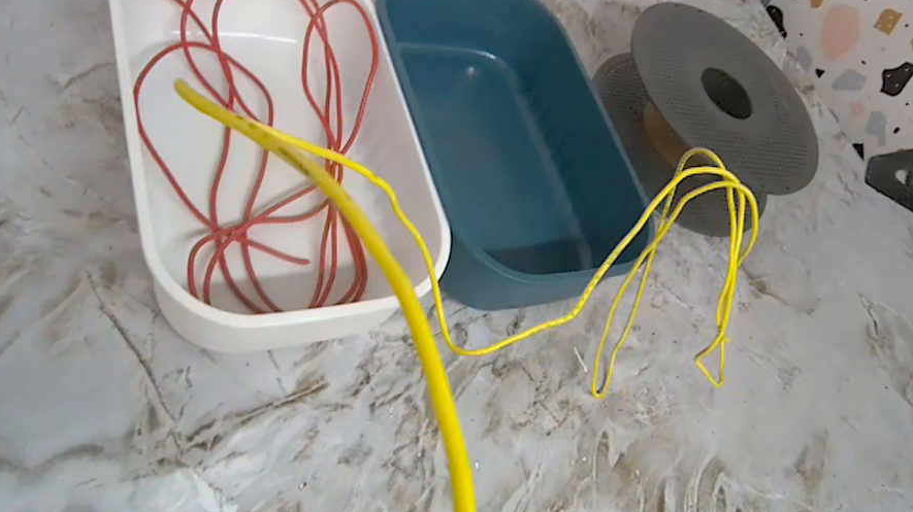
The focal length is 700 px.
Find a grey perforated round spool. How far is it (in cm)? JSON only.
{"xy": [715, 84], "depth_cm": 63.1}
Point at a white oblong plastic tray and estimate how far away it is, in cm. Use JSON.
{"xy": [261, 16], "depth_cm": 48.1}
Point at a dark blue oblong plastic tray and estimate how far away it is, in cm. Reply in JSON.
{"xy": [529, 166], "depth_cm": 54.9}
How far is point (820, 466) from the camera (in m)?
0.53
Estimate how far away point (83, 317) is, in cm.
36.0
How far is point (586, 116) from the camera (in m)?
0.53
